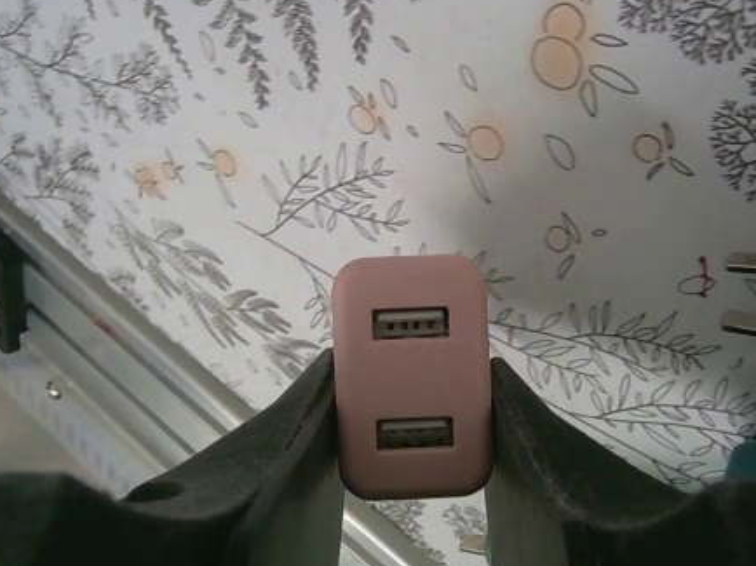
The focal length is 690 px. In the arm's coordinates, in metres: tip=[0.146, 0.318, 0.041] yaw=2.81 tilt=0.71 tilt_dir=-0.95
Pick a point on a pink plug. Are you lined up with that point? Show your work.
Pink plug: pixel (415, 375)
Going straight down, the gripper lands at: (487, 312)
Offset right in the image ≈ 0.013 m (measured in the arm's xy plane; from this camera angle, the point appears left of the landing spot)
Offset up in the image ≈ 0.016 m (measured in the arm's xy plane; from this camera angle, the point appears below the landing spot)
Image right, in the arm's axes = (cos(yaw), sin(yaw)) = (cos(2.81), sin(2.81)) = (-0.946, 0.326)
Image up, in the arm's axes = (-sin(yaw), cos(yaw)) = (-0.326, -0.946)
Move = offset right · image right + offset up · image up = 0.013 · (-0.946, 0.326) + 0.016 · (-0.326, -0.946) = (-0.018, -0.011) m
Goal = tip + move = (0.146, 0.318) + (-0.018, -0.011) = (0.128, 0.307) m
Distance to move = √((-0.018)² + (-0.011)²) = 0.021 m
Lined up (within 0.02 m)? 0.021 ≥ 0.02, so no
